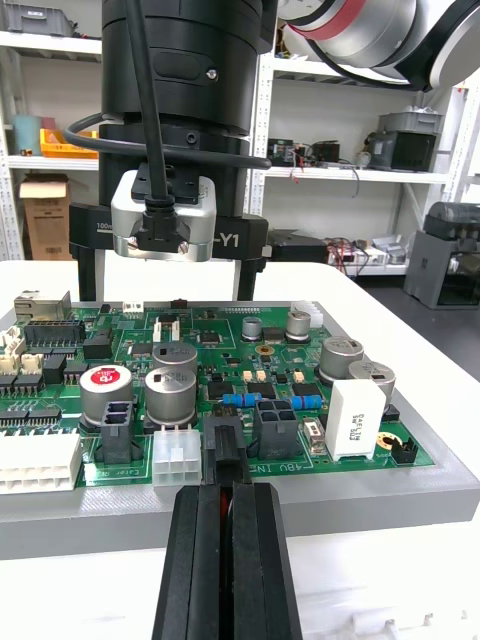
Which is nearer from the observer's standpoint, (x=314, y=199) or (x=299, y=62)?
(x=299, y=62)

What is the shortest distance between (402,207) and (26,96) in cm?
281.9

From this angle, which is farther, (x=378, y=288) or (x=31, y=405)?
(x=378, y=288)

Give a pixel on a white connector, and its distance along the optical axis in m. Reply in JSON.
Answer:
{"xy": [181, 462], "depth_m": 0.117}

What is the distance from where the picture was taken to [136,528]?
0.114m

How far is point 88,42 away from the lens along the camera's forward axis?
2033 mm

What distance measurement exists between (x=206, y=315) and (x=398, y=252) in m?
2.892

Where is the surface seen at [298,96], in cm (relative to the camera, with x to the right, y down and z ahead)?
(43.4, -156.4, 273.7)

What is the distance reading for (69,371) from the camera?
176 millimetres

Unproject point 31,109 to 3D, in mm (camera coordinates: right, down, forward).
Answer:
(-1319, -1347, 2495)

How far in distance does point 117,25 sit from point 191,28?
0.136 ft

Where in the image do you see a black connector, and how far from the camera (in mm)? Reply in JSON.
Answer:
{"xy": [276, 426], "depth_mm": 130}

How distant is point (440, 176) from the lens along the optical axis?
106.84 inches

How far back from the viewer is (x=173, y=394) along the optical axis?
14.0 cm

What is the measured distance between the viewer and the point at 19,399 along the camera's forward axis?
16.0 cm

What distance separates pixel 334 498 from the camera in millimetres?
118

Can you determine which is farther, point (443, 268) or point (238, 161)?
point (443, 268)

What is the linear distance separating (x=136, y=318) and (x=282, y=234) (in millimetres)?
2710

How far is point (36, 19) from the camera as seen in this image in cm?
196.9
